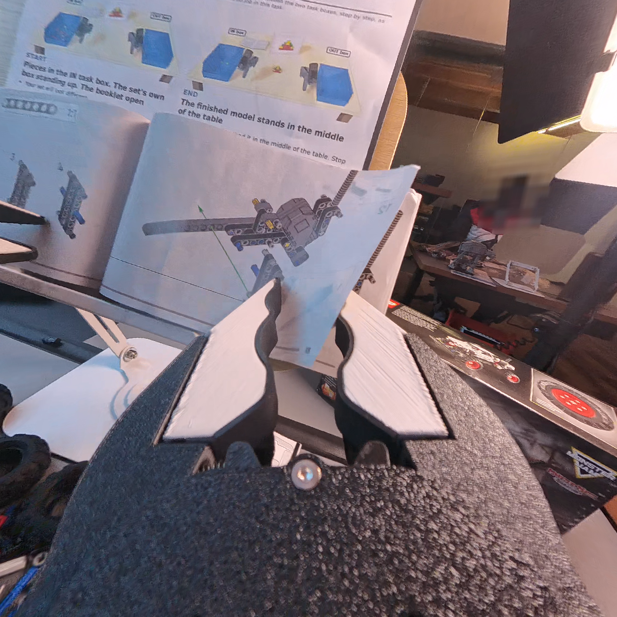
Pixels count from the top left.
(1) I'm trying to tell which is farther from the camera, the curled page at (233, 207) or the black printed box at (500, 374).
Solution: The black printed box, I'd say.
(2) Which is more close to camera, the surface at (399, 514) or the stand at (76, 397)?
Solution: Looks like the surface at (399, 514).
(3) The curled page at (233, 207) to the surface at (361, 426), how far?
Solution: I'd say 14.9 centimeters.
(4) What's the z-distance of the printed sheet at (260, 83) from the camera?
Solution: Around 17.7 centimeters.
(5) Tell me the distance from the viewpoint to the surface at (353, 231).
Solution: Depth: 12.2 centimeters.
(6) Pick the nearer of the surface at (24, 613) and the surface at (213, 415).
Solution: Pretty sure it's the surface at (24, 613).
